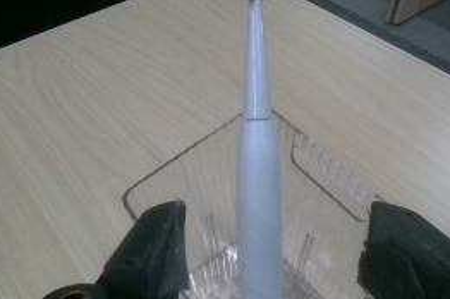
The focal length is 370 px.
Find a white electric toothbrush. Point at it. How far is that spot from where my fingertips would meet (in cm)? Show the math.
Where the fingertips would meet: at (271, 224), depth ≈ 11.2 cm
White electric toothbrush: at (258, 155), depth ≈ 18.2 cm
Forward = object depth - fingertip depth = 18.2 - 11.2 = 7.0 cm
Right of the fingertips ≈ -0.1 cm
Down from the fingertips ≈ -2.9 cm
Total distance = √(forward² + right² + down²) = √(7.0² + (-0.1)² + (-2.9)²) = 7.6 cm
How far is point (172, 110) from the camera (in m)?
0.37
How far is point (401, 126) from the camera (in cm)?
35.1
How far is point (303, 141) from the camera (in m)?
0.19
